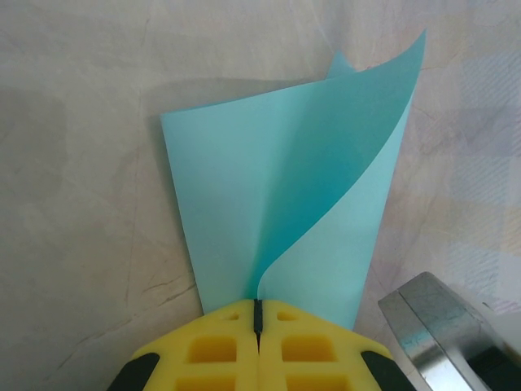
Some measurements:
wrist-cam vertical offset from the tool axis to the turquoise-blue paper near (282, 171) (centimeters): up: 3.9
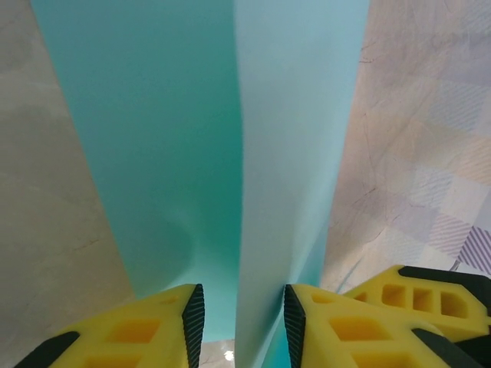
wrist-cam vertical offset from the tool axis to the turquoise-blue paper near (209, 105) (centimeters): up: 5.6
